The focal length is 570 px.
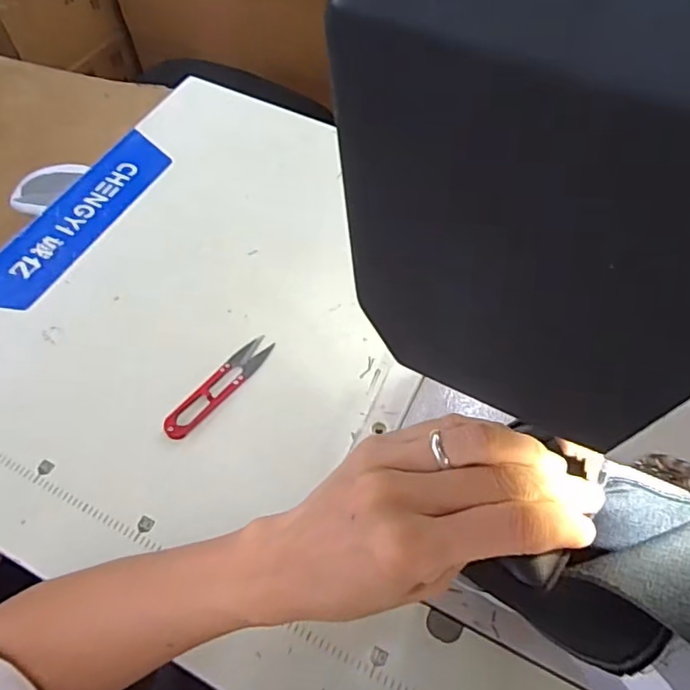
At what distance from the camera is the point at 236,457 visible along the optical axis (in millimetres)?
468

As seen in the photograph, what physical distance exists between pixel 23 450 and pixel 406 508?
383mm

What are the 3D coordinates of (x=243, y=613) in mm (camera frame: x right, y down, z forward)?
(-48, 129, 277)

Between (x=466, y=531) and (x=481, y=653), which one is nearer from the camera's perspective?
(x=466, y=531)

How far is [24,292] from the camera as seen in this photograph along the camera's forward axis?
0.556 m

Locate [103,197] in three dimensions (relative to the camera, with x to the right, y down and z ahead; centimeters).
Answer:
(-26.1, -16.0, 62.2)

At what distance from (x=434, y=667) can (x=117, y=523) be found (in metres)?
0.258

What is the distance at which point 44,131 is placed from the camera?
0.964 meters

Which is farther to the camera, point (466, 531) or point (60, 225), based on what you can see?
point (60, 225)

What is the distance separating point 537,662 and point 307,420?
0.792ft

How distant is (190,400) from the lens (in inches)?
19.45

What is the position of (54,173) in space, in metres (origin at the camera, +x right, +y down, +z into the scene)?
(-0.394, -0.234, 0.781)

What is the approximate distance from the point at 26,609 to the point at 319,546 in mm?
206

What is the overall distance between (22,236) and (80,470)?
0.270m

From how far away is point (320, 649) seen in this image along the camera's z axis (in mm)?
400

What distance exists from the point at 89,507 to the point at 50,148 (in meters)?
0.756

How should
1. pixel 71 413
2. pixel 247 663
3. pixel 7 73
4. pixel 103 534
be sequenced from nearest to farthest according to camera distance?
1. pixel 247 663
2. pixel 103 534
3. pixel 71 413
4. pixel 7 73

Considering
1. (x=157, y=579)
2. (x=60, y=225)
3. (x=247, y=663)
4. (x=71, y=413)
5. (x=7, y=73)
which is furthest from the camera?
(x=7, y=73)

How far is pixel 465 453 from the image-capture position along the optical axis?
0.759ft

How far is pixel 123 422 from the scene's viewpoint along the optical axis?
0.488 metres

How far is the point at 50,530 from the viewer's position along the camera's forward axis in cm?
44.3

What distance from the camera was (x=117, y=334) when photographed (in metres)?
0.531
